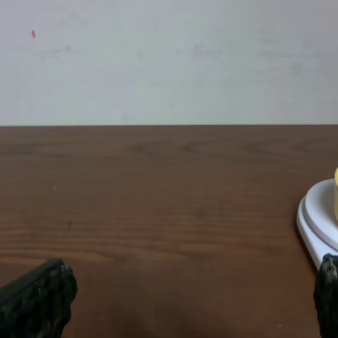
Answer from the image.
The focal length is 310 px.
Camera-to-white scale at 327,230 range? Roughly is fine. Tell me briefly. Depth: 0.31 metres.
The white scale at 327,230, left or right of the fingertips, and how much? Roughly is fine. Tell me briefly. About 0.13 metres right, I think.
